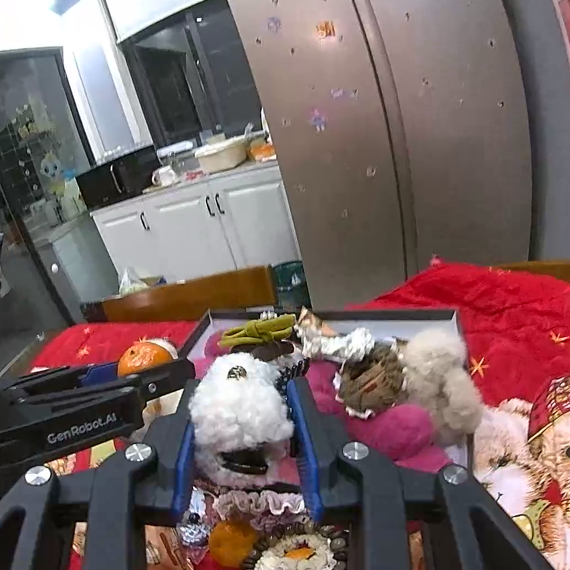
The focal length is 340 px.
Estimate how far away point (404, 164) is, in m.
0.95
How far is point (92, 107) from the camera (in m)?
1.94
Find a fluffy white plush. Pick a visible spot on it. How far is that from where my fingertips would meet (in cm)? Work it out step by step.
Where the fingertips would meet: at (249, 392), depth ≈ 12.9 cm
Fluffy white plush: at (235, 414), depth ≈ 9.7 cm
Ahead = object depth − fingertip depth = 9.7 − 12.9 = -3.2 cm
Right of the fingertips ≈ -0.4 cm
Down from the fingertips ≈ -0.2 cm
Straight-line distance = √(ahead² + right² + down²) = √((-3.2)² + (-0.4)² + (-0.2)²) = 3.2 cm
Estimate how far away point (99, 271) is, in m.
2.26
